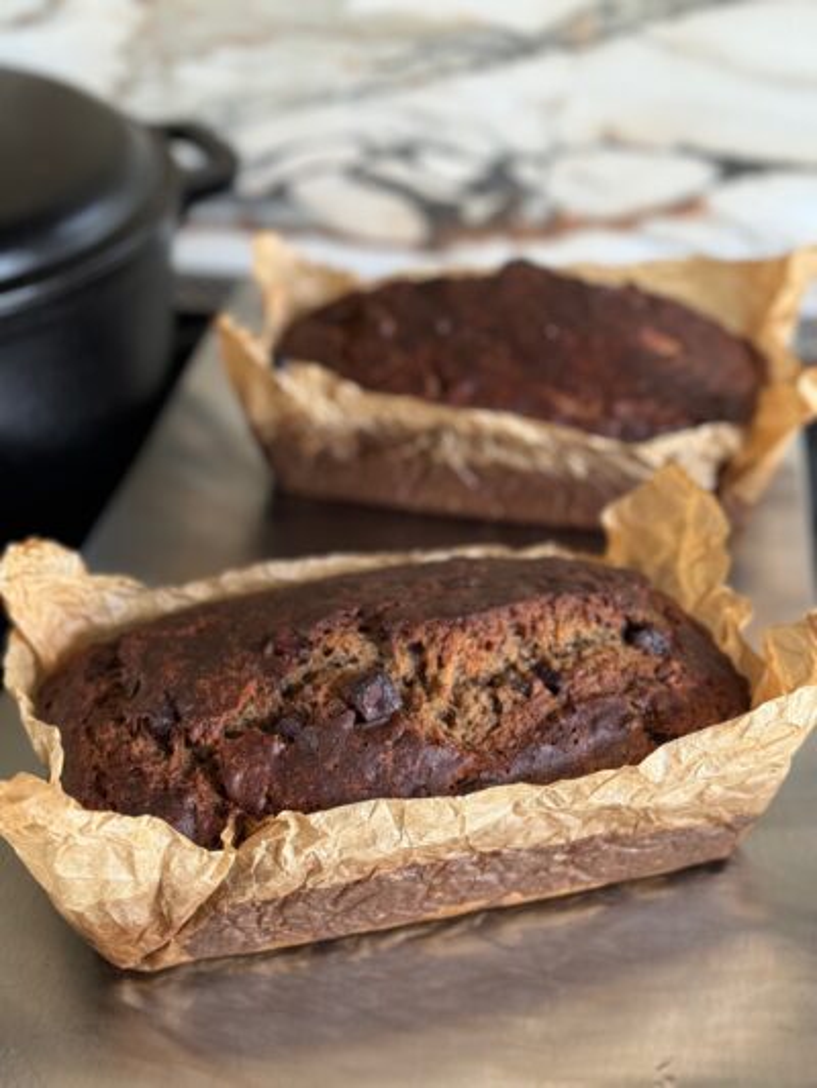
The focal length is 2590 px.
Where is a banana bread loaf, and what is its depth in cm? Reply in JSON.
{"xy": [387, 693], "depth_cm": 88.8}
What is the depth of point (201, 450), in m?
1.203
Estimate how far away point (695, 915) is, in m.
0.909
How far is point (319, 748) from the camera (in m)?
0.876
